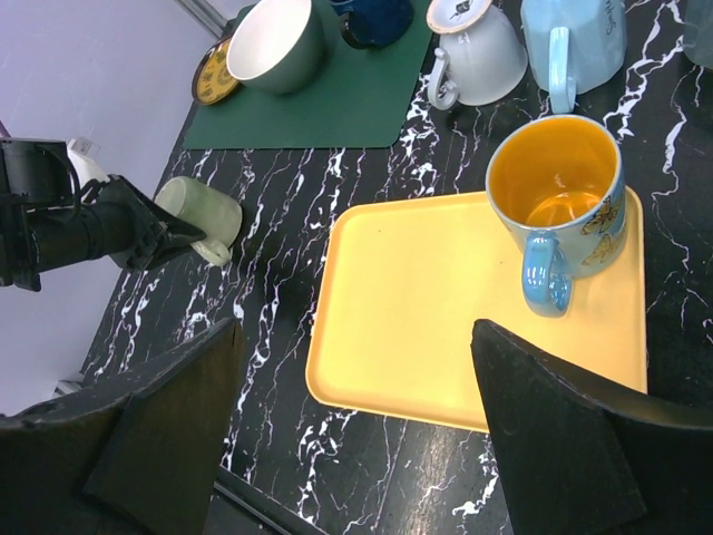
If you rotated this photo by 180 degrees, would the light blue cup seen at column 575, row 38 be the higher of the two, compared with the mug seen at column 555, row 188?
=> no
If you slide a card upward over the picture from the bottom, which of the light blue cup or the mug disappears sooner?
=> the mug
